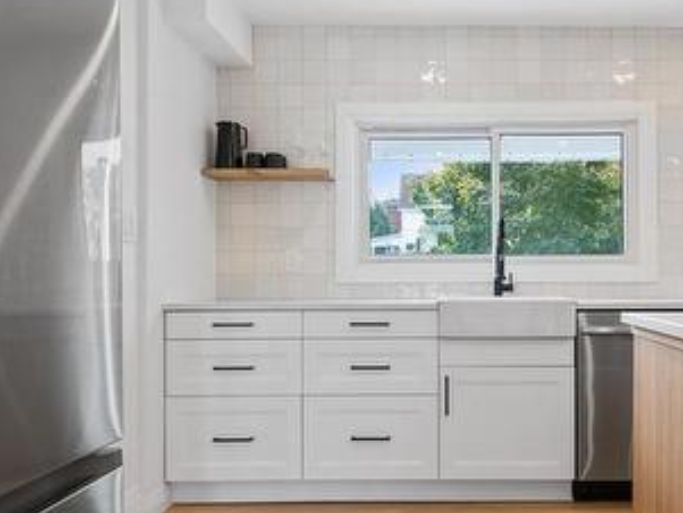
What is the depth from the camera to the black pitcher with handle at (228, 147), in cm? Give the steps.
Opposite edges: (230, 120), (230, 168)
Actual size parallel to the image plane ≈ 23.8 cm
Size in pixels = 168 − 120 = 48 px
Focal length ≈ 770 px
Distance = focal length × actual size ÷ size in pixels = 770 × 23.8 ÷ 48 = 381.8 cm
